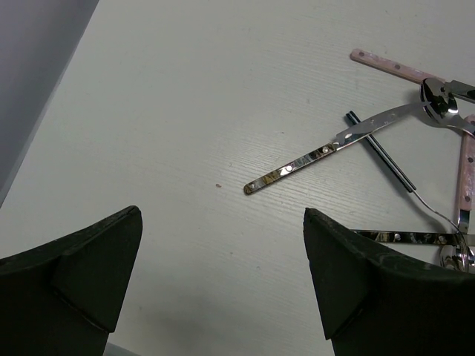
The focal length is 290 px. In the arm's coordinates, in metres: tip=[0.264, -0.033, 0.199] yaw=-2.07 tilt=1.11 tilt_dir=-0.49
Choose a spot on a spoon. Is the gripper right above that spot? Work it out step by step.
Spoon: at (442, 109)
Going straight down, the gripper lands at: (231, 232)
Error right in the picture ≈ 0.245 m
Error up in the picture ≈ 0.140 m
Picture right, in the arm's axes = (cos(yaw), sin(yaw)) = (cos(-2.07), sin(-2.07)) = (-0.479, -0.878)
Picture up, in the arm's axes = (-sin(yaw), cos(yaw)) = (0.878, -0.479)
Move = error right * picture right + error up * picture up = 0.245 * (-0.479, -0.878) + 0.140 * (0.878, -0.479) = (0.006, -0.282) m
New position = tip + move = (0.264, -0.033) + (0.006, -0.282) = (0.270, -0.315) m
Distance to move = sqrt(0.006^2 + (-0.282)^2) = 0.282 m
Lined up (within 0.02 m)? 0.282 >= 0.02, so no
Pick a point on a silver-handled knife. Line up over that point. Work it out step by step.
Silver-handled knife: at (352, 135)
Going straight down, the gripper lands at: (231, 232)
Error right in the picture ≈ 0.142 m
Error up in the picture ≈ 0.113 m
Picture right, in the arm's axes = (cos(yaw), sin(yaw)) = (cos(-2.07), sin(-2.07)) = (-0.479, -0.878)
Picture up, in the arm's axes = (-sin(yaw), cos(yaw)) = (0.878, -0.479)
Move = error right * picture right + error up * picture up = 0.142 * (-0.479, -0.878) + 0.113 * (0.878, -0.479) = (0.031, -0.179) m
New position = tip + move = (0.264, -0.033) + (0.031, -0.179) = (0.295, -0.212) m
Distance to move = sqrt(0.031^2 + (-0.179)^2) = 0.182 m
Lined up to begin with (within 0.02 m)? 0.182 >= 0.02, so no
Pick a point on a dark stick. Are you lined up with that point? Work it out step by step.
Dark stick: at (352, 116)
Going straight down, the gripper lands at: (231, 232)
Error right in the picture ≈ 0.144 m
Error up in the picture ≈ 0.137 m
Picture right, in the arm's axes = (cos(yaw), sin(yaw)) = (cos(-2.07), sin(-2.07)) = (-0.479, -0.878)
Picture up, in the arm's axes = (-sin(yaw), cos(yaw)) = (0.878, -0.479)
Move = error right * picture right + error up * picture up = 0.144 * (-0.479, -0.878) + 0.137 * (0.878, -0.479) = (0.051, -0.192) m
New position = tip + move = (0.264, -0.033) + (0.051, -0.192) = (0.315, -0.225) m
Distance to move = sqrt(0.051^2 + (-0.192)^2) = 0.199 m
Lined up (within 0.02 m)? 0.199 >= 0.02, so no
